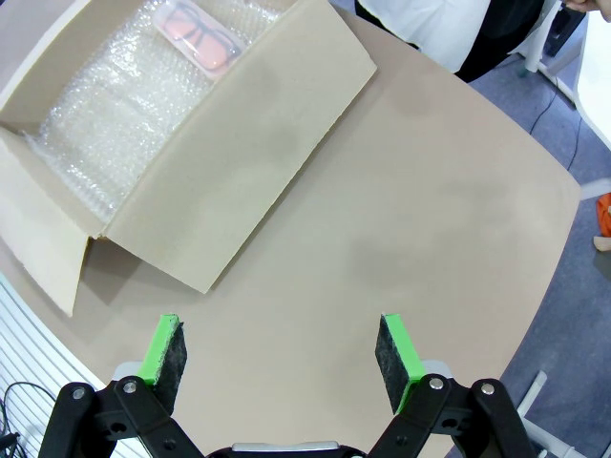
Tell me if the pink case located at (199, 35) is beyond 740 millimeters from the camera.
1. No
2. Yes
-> 1
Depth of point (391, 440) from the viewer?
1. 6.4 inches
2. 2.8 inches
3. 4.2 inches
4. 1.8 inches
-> 2
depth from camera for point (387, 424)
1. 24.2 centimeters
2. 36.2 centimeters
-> 2
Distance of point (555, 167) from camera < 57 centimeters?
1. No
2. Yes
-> 2
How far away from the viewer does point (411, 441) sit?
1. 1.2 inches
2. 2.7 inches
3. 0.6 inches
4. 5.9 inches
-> 2
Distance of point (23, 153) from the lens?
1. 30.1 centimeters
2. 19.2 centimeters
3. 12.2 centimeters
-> 1
